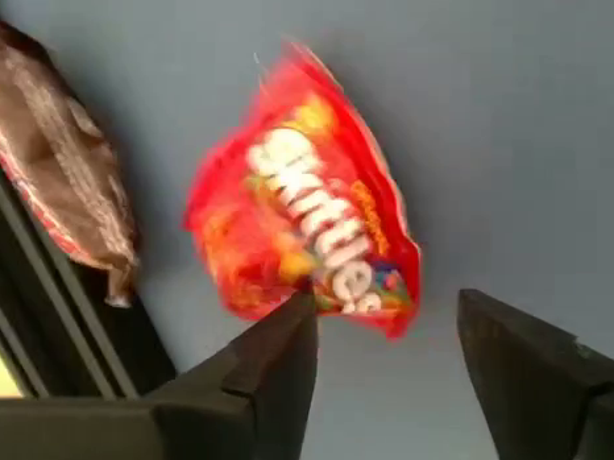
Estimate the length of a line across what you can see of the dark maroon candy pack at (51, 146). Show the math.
Real size ≈ 3.3 cm
Endpoints: (6, 176), (93, 120)
Size in the image = √((93 − 6)² + (176 − 120)²) = 103 px
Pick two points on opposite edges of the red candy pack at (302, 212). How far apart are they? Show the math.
Real size ≈ 5.4 cm
Endpoints: (205, 263), (388, 169)
Size in the image = √((388 − 205)² + (263 − 169)²) = 206 px
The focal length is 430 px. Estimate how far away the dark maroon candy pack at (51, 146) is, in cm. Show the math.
Distance = focal length × real size ÷ size in the image = 430 × 3.3 ÷ 103 = 13.8 cm
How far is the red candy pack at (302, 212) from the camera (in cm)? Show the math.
Distance = focal length × real size ÷ size in the image = 430 × 5.4 ÷ 206 = 11.3 cm
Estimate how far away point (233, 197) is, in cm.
11.1
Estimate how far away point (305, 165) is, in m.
0.108
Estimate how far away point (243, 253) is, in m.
0.110
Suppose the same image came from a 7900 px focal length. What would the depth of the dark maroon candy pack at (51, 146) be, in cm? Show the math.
Distance = focal length × real size ÷ size in the image = 7900 × 3.3 ÷ 103 = 253.1 cm
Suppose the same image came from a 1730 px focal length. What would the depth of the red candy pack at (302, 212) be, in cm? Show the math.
Distance = focal length × real size ÷ size in the image = 1730 × 5.4 ÷ 206 = 45.3 cm
